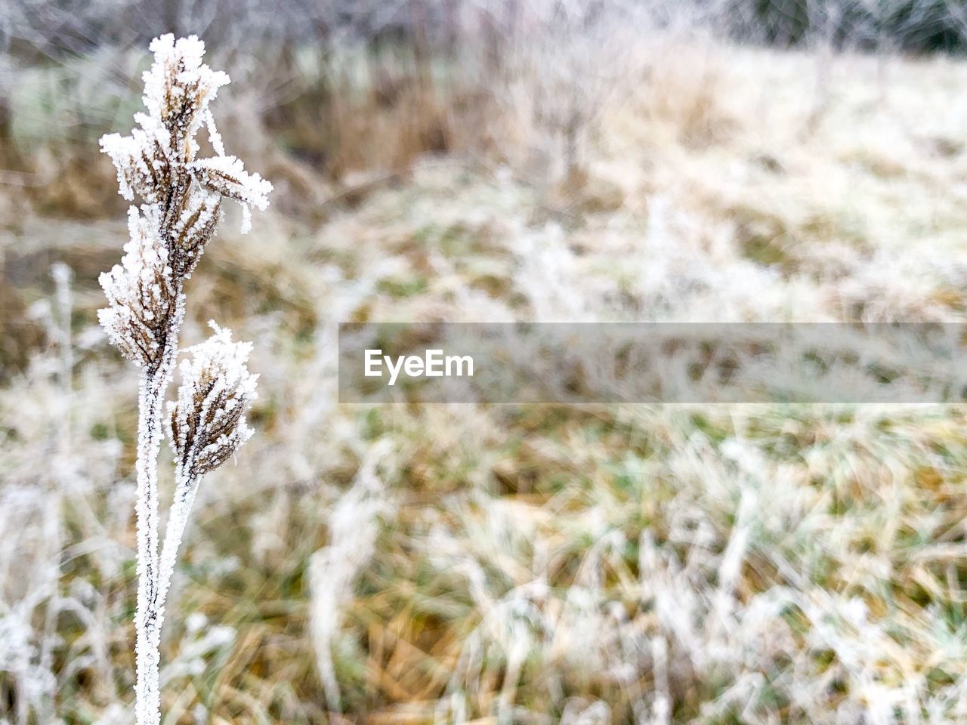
From the lens, the frosted plant stem at (175,530) is about 5.1 inches away.
To grasp the frost-covered seed head at (168,197), the gripper must open about 0.8 inches.
In reality, the frosted plant stem at (175,530) is 0.1 inches wide.
The real-world length of the frost-covered seed head at (168,197) comes to approximately 1.8 inches.
The overall length of the frosted plant stem at (175,530) works out to 0.9 inches.
The actual distance between the frost-covered seed head at (168,197) and the frosted plant stem at (175,530) is close to 1.9 inches.
